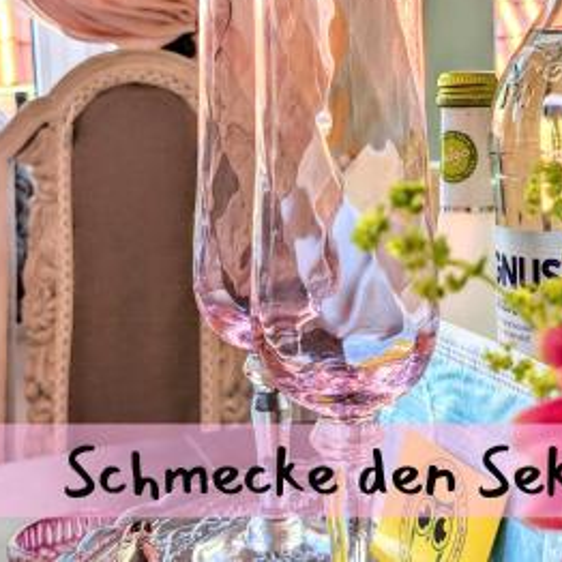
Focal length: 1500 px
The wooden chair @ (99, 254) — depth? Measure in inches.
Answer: Roughly 57 inches
